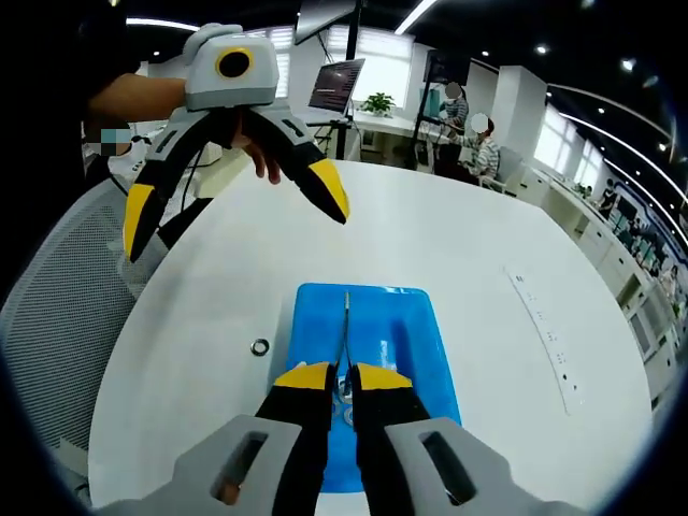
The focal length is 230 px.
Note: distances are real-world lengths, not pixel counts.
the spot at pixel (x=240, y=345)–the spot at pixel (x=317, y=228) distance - 22.3 centimetres
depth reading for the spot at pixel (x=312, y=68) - 280.0 centimetres
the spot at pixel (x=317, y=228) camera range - 36.3 centimetres
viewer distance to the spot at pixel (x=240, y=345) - 19.8 centimetres
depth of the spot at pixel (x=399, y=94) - 312.5 centimetres
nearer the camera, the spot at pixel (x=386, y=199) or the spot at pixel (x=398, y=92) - the spot at pixel (x=386, y=199)
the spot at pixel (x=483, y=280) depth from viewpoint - 31.3 centimetres
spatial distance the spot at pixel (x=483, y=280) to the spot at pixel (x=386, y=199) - 26.6 centimetres
